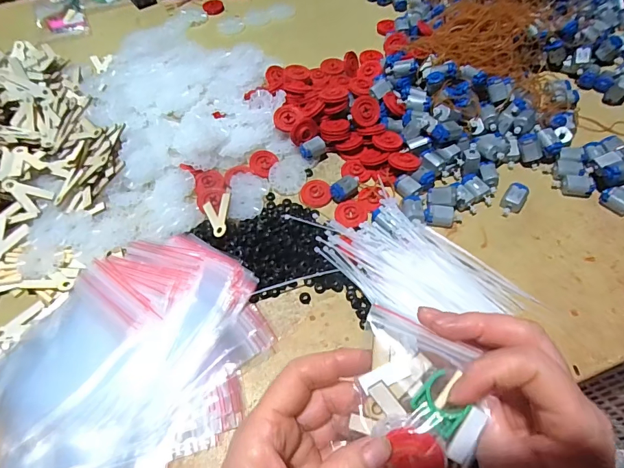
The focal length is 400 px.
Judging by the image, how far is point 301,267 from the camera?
0.363 meters

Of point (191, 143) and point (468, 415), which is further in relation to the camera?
point (191, 143)

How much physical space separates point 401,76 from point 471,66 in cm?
7.9

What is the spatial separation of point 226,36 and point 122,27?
6.79 inches

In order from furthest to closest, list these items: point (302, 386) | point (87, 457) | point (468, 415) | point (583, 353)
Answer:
point (583, 353) > point (87, 457) > point (302, 386) > point (468, 415)

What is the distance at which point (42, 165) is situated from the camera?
0.425m

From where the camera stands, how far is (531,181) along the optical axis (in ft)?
1.363

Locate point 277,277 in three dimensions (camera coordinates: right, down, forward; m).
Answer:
(-0.031, 0.039, 0.360)

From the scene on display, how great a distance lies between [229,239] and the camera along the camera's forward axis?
1.237ft

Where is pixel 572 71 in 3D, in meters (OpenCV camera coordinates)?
(0.325, -0.203, 0.498)

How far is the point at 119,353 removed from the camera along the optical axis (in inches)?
12.76

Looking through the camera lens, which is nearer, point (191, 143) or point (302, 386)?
point (302, 386)

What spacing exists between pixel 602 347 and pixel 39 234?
51.0 cm

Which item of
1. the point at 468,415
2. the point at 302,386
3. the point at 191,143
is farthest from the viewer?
the point at 191,143

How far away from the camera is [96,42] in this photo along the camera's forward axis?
586mm

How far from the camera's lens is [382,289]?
0.344 metres

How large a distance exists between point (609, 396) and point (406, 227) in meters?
0.757

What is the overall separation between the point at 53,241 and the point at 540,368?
16.32 inches

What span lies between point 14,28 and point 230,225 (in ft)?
1.601

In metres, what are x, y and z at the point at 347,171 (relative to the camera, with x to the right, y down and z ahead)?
(0.038, -0.068, 0.434)

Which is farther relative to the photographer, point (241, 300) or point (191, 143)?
point (191, 143)

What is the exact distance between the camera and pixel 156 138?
1.435 ft

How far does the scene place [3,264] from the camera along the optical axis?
38.1cm
